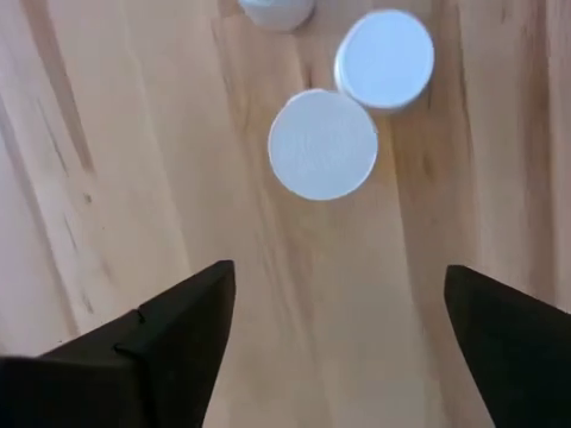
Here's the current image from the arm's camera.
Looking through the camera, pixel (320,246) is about 0.235 m away.
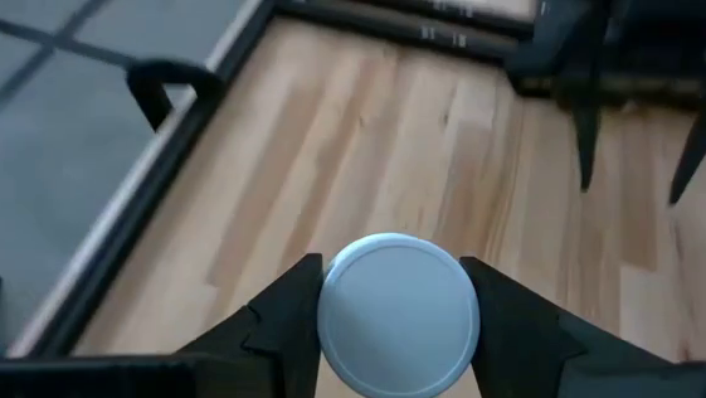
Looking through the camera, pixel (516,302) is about 0.077 m away.
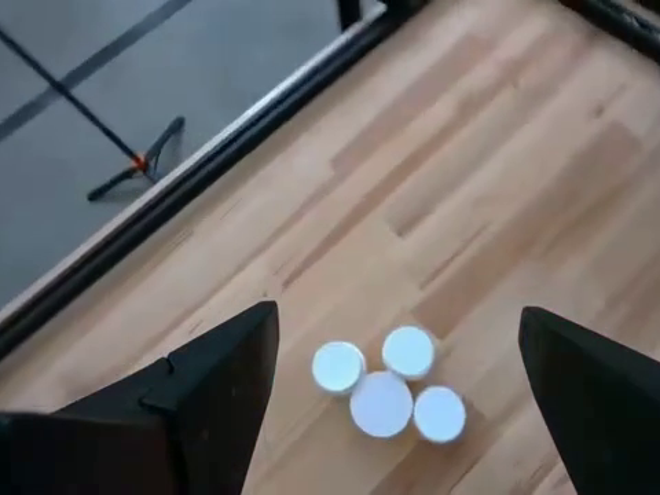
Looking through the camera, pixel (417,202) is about 0.435 m away.
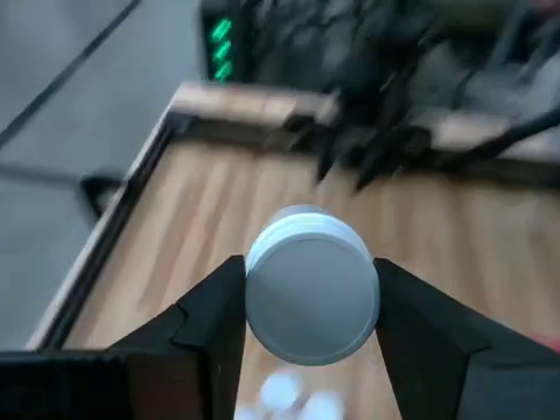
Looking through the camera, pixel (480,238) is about 0.590 m away.
